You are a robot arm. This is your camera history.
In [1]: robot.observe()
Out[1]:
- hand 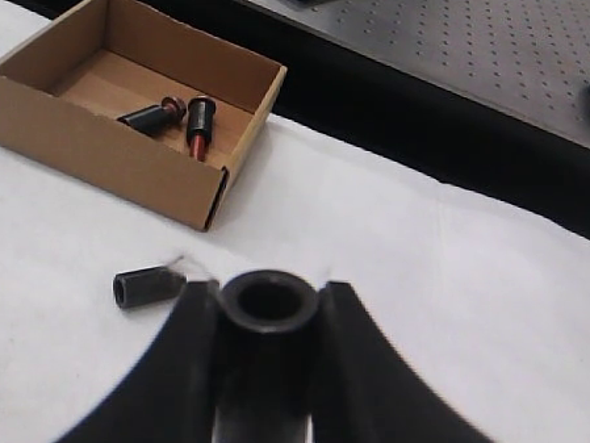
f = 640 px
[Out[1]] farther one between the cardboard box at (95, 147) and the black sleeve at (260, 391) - The cardboard box
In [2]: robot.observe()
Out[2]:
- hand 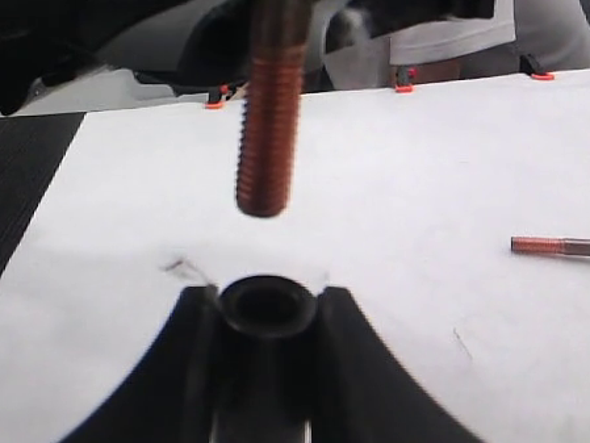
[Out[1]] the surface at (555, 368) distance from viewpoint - 0.419 m
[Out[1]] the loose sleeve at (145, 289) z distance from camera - 0.331 m
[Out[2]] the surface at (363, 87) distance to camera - 0.709 m
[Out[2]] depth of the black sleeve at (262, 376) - 0.102 m
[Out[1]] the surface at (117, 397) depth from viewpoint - 0.079 m
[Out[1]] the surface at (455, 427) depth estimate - 0.079 m
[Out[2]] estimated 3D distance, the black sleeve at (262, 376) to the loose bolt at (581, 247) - 0.335 m
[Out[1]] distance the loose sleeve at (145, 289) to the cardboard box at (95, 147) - 0.096 m
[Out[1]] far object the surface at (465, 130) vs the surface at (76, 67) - The surface at (465, 130)
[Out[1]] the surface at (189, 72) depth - 0.495 m
